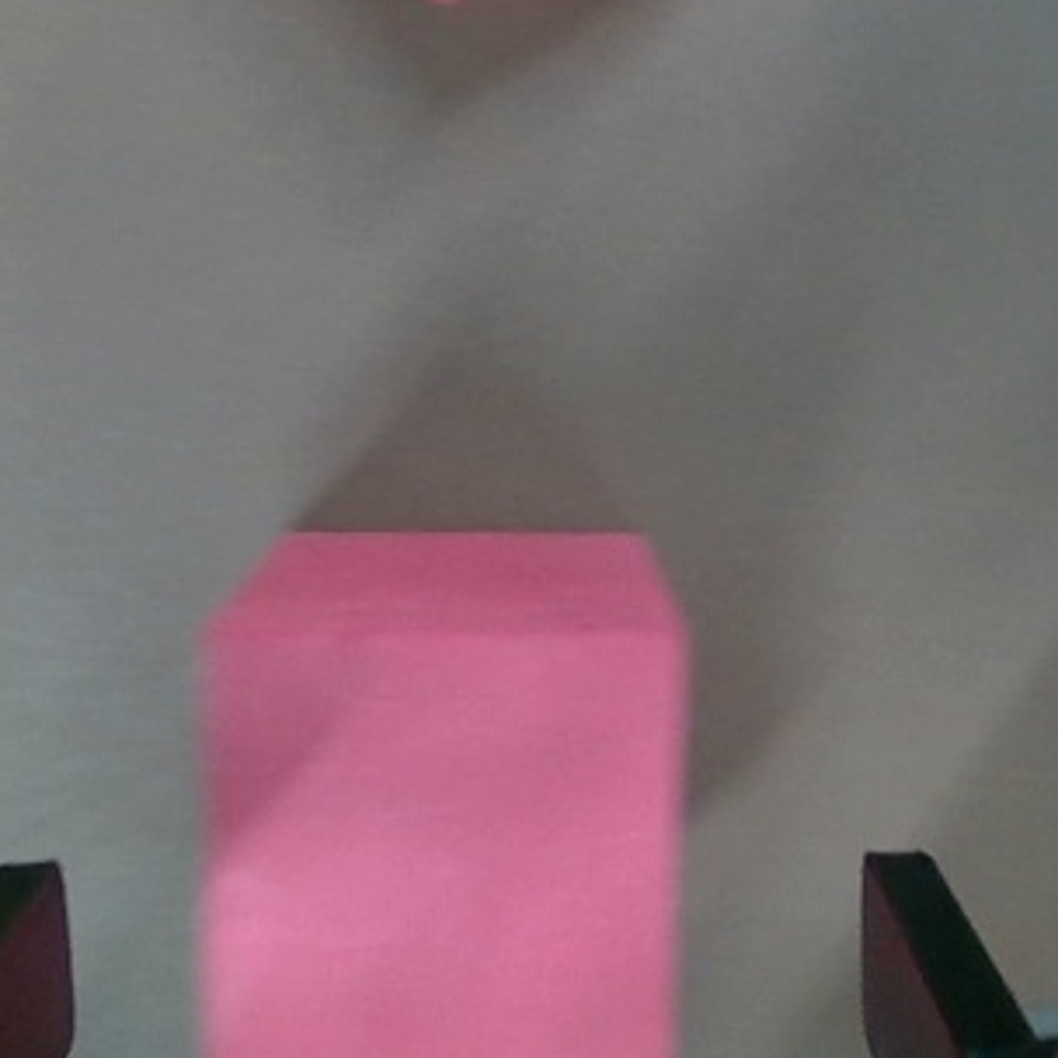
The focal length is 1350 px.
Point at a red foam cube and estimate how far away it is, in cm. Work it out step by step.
Pixel: (447, 805)
Edges: (207, 809), (683, 809)
Size in pixels = 683 − 207 = 476 px
True size ≈ 5.8 cm
Distance from the camera = focal length × true size / size in pixels = 1350 × 5.8 / 476 = 16.4 cm
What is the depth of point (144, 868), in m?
0.230
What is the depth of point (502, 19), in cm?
21.5
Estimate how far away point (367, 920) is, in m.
0.164
